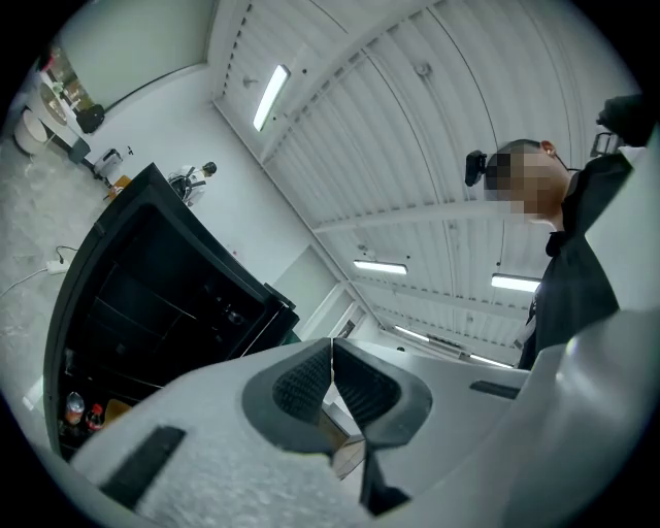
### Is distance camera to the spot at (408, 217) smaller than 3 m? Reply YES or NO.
YES

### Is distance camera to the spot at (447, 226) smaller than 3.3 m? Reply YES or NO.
YES

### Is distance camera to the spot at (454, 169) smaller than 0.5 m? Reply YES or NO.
NO

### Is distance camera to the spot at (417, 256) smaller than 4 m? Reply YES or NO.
YES

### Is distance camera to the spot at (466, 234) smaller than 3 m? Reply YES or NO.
YES

